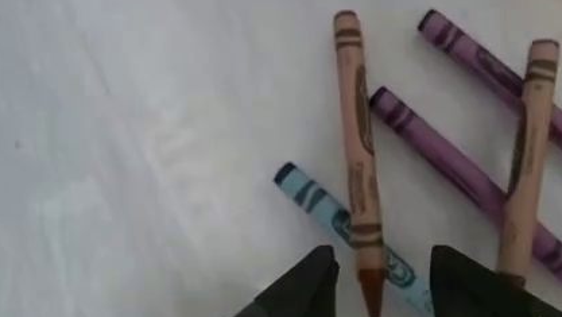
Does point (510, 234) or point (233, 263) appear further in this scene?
point (233, 263)

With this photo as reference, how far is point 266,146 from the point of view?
5.59 inches

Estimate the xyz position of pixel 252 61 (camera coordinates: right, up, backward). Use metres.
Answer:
(-0.009, 0.032, -0.150)

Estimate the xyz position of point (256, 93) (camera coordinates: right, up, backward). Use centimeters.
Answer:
(-0.7, 2.1, -14.7)

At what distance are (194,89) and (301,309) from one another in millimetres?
98

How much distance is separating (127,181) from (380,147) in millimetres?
81

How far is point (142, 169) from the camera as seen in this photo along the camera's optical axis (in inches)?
5.75

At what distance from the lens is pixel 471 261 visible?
89 millimetres

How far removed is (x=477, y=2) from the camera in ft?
0.47

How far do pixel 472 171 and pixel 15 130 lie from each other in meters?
0.15

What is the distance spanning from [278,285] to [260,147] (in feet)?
0.22

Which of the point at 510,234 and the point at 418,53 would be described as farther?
the point at 418,53

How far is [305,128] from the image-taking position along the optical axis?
0.14m

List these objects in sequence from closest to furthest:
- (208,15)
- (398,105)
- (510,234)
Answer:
(510,234) < (398,105) < (208,15)

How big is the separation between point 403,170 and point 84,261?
103mm

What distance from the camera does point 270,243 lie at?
5.29 inches

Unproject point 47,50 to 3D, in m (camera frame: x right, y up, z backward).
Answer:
(-0.077, 0.036, -0.161)

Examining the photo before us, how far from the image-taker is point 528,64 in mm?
124

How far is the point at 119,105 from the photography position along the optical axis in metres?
0.15

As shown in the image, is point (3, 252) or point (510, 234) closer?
point (510, 234)

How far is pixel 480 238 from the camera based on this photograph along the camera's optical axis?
4.91 inches

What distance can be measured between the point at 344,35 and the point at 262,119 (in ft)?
0.12

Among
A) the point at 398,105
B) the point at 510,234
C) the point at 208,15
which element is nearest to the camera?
the point at 510,234
